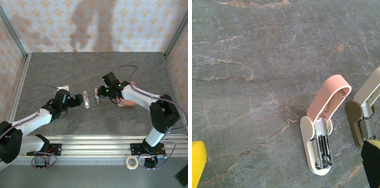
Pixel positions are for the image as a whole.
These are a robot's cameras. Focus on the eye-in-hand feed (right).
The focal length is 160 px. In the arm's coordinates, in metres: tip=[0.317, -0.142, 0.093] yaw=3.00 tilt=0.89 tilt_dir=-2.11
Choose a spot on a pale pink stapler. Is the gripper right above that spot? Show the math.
Pale pink stapler: pixel (322, 130)
Going straight down, the gripper lands at: (249, 148)
Offset right in the image ≈ 0.076 m
Offset up in the image ≈ 0.019 m
Image right, in the arm's axes = (cos(yaw), sin(yaw)) = (cos(3.00), sin(3.00)) = (-0.990, 0.141)
Image up, in the arm's axes = (-sin(yaw), cos(yaw)) = (-0.141, -0.990)
Move = offset right × image right + offset up × image up = 0.076 × (-0.990, 0.141) + 0.019 × (-0.141, -0.990) = (-0.078, -0.008) m
Target = tip + move = (0.317, -0.142) + (-0.078, -0.008) = (0.239, -0.150) m
Distance to move = √((-0.078)² + (-0.008)²) = 0.078 m
Lined up (within 0.02 m)? 0.078 ≥ 0.02, so no
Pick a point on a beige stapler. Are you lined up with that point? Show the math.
Beige stapler: pixel (368, 109)
Going straight down, the gripper lands at: (249, 148)
Offset right in the image ≈ 0.148 m
Offset up in the image ≈ 0.048 m
Image right, in the arm's axes = (cos(yaw), sin(yaw)) = (cos(3.00), sin(3.00)) = (-0.990, 0.141)
Image up, in the arm's axes = (-sin(yaw), cos(yaw)) = (-0.141, -0.990)
Move = offset right × image right + offset up × image up = 0.148 × (-0.990, 0.141) + 0.048 × (-0.141, -0.990) = (-0.153, -0.027) m
Target = tip + move = (0.317, -0.142) + (-0.153, -0.027) = (0.164, -0.169) m
Distance to move = √((-0.153)² + (-0.027)²) = 0.155 m
Lined up (within 0.02 m)? 0.155 ≥ 0.02, so no
